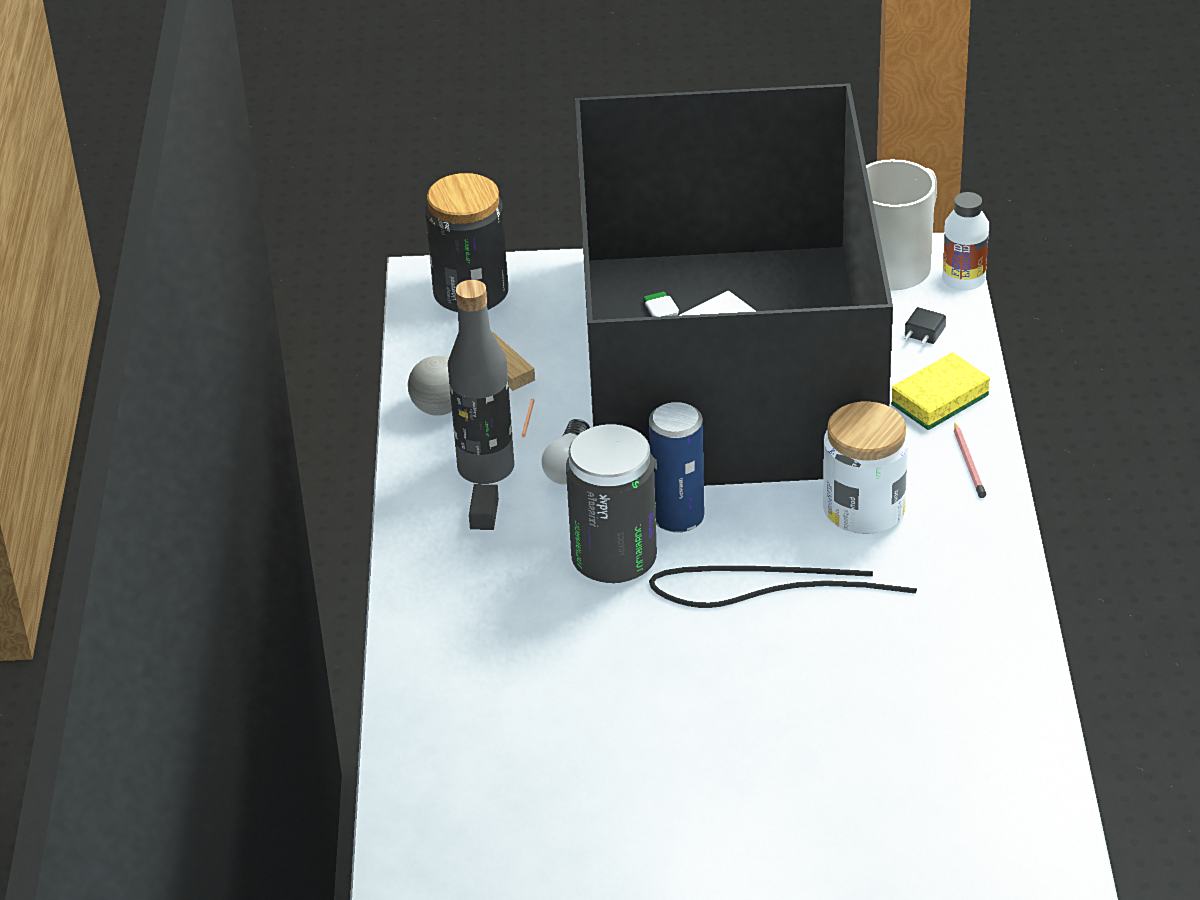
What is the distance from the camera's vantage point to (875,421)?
109.61 inches

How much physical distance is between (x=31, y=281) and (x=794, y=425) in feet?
5.33

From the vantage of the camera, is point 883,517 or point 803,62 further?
point 803,62

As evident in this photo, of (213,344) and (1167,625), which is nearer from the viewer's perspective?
(213,344)

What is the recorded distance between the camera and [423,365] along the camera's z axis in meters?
2.96

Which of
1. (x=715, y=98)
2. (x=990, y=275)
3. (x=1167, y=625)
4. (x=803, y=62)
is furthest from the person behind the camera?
(x=803, y=62)

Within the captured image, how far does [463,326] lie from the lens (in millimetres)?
2795

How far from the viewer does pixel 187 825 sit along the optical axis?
8.094 feet

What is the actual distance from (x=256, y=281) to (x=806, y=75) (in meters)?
2.14

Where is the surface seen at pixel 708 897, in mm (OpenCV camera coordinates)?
(96, 395, 2473)

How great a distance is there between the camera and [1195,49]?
507.3 centimetres

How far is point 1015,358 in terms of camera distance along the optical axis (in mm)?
4416

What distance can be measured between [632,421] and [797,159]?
1.463ft

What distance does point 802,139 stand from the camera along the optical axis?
309.4 cm

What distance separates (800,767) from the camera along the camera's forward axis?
258.7cm

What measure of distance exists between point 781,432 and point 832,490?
88 millimetres

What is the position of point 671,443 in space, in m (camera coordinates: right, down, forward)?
(0.070, -0.006, 2.757)
